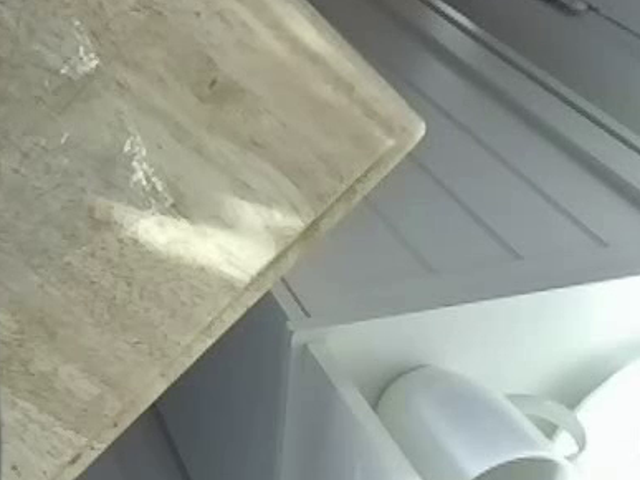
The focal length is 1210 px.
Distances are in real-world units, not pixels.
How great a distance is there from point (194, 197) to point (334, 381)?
185 mm

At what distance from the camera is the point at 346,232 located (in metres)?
0.857

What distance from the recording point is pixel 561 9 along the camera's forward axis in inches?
51.84

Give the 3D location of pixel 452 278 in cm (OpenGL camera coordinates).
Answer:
(8.2, -2.5, -81.5)

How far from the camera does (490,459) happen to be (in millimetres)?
748

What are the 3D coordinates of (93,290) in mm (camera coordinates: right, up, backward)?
(-111, -25, -585)

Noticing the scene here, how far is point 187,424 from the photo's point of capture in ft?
3.431

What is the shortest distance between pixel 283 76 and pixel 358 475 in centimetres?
25.0

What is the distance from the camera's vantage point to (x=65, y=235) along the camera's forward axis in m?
0.563

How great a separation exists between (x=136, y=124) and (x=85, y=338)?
4.64 inches

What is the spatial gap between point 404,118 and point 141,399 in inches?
7.73

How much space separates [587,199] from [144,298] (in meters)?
0.437

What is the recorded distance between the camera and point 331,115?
58.8 cm

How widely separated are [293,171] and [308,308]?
7.54 inches

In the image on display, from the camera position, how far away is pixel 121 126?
0.547 meters

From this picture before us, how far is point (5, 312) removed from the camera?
1.876 feet

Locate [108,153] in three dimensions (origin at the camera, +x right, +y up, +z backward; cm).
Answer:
(-9.7, 4.0, -55.1)

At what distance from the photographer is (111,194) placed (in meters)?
0.562
